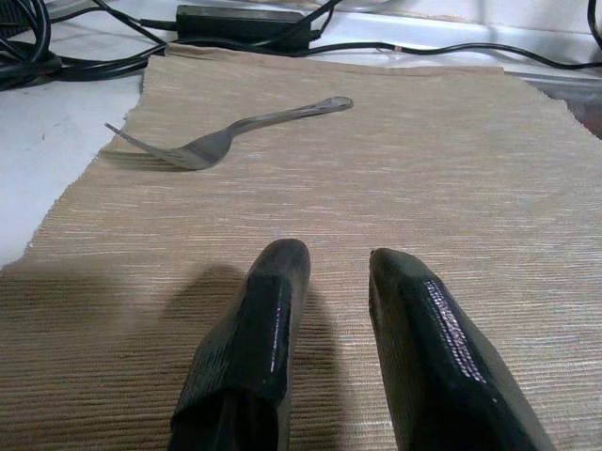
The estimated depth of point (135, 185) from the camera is 7 in.
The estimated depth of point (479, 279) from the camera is 6 in.
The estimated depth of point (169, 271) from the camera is 6 in.
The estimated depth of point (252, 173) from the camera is 8 in.
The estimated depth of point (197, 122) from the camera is 10 in.
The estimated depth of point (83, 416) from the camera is 4 in.
